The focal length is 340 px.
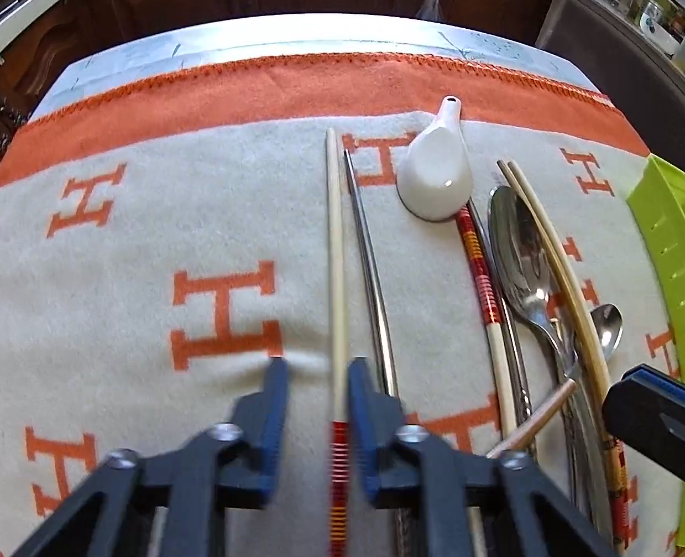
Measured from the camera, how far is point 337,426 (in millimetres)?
117

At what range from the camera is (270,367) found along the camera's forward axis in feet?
0.377

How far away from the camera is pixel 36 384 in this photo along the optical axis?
0.348 feet

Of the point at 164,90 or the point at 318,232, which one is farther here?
the point at 164,90

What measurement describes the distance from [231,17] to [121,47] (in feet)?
1.388

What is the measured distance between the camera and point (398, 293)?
0.476 ft

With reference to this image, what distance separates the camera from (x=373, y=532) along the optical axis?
0.101 m

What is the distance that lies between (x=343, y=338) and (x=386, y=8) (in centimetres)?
80.4

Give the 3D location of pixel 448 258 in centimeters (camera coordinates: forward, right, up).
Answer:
(15.5, 5.0, 0.9)

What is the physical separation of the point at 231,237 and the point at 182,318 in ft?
0.143

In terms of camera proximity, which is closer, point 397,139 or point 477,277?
point 477,277

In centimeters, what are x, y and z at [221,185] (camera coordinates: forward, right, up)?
(16.1, -6.1, 4.8)

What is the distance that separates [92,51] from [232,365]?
745 millimetres

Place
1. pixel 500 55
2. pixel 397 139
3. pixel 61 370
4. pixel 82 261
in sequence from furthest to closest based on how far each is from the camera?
pixel 500 55, pixel 397 139, pixel 82 261, pixel 61 370

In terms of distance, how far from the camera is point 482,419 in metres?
0.124

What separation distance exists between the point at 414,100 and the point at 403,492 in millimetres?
222

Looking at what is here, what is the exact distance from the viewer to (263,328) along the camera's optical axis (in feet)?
0.434

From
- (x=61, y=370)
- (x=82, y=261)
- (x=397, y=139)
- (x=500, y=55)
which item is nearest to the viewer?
(x=61, y=370)

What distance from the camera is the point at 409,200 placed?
164 millimetres

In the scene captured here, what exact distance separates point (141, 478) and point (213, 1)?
30.96 inches

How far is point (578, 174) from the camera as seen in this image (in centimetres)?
20.1

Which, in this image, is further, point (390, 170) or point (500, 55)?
point (500, 55)

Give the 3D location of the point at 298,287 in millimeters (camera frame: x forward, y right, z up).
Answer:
(142, -18, -4)
